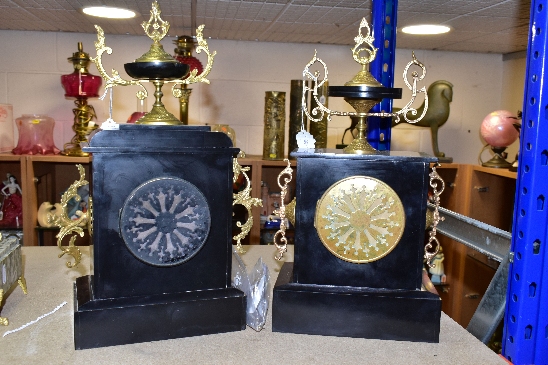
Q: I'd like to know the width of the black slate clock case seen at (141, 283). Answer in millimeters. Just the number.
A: 224
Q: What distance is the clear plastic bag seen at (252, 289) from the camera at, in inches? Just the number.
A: 46.3
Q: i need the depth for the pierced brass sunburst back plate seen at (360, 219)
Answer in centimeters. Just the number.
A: 112.4
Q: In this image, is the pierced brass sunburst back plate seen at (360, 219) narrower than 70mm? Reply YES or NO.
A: NO.
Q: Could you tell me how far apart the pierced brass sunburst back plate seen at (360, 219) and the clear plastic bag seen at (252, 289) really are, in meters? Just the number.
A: 0.225
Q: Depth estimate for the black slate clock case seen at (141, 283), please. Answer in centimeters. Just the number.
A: 110.7
